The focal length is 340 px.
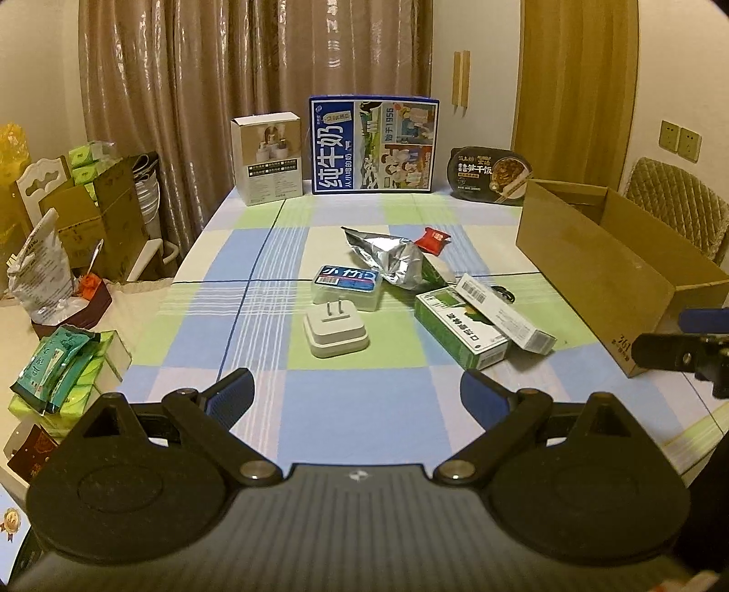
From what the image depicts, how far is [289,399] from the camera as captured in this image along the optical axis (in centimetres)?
30.4

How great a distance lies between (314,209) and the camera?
0.673m

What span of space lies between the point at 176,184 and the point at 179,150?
17.0cm

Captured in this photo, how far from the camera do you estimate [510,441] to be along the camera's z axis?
2.70 inches

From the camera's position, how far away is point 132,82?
117.5cm

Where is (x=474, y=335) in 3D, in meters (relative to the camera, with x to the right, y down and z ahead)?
(0.119, 0.047, 0.333)

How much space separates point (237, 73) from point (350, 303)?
142.8cm

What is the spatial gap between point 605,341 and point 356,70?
1.490 meters

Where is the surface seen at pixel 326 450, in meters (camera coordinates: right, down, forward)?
(-0.026, 0.133, 0.260)

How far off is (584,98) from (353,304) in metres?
0.946

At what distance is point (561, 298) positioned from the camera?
438mm

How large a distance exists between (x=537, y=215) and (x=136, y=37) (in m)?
1.828

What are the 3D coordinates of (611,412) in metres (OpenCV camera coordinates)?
(0.070, 0.034, 0.071)

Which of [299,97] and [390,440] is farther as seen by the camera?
[299,97]

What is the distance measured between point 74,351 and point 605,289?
0.891 meters

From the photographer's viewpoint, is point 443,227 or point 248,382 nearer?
point 248,382

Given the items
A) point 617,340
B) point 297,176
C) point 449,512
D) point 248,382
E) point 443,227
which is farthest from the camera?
point 297,176

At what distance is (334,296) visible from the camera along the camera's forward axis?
1.372ft

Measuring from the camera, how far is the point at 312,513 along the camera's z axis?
4.9 cm

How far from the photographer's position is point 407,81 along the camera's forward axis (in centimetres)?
135.0

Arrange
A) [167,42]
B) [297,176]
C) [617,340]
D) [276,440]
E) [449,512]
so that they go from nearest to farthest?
1. [449,512]
2. [276,440]
3. [617,340]
4. [297,176]
5. [167,42]

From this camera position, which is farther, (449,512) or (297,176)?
(297,176)

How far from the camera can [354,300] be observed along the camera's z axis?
414 mm
